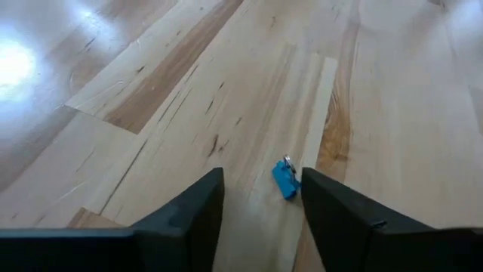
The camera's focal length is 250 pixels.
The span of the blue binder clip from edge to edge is 0.010 metres.
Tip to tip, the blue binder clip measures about 0.018 metres.
